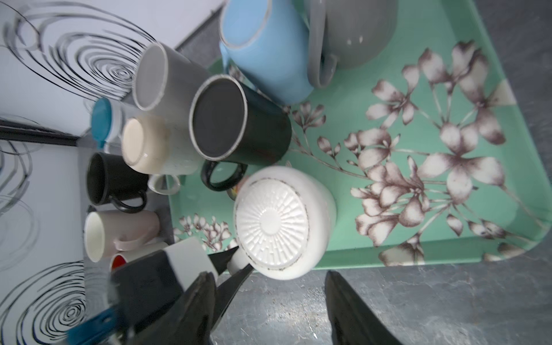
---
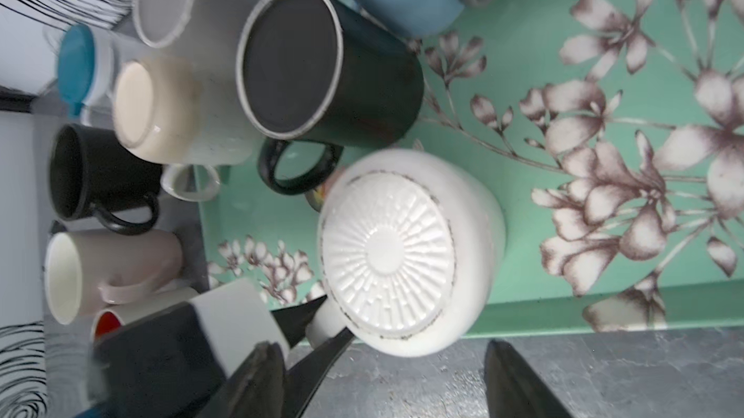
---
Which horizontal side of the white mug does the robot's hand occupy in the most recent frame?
Right
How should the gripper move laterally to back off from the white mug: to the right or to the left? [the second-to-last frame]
Right
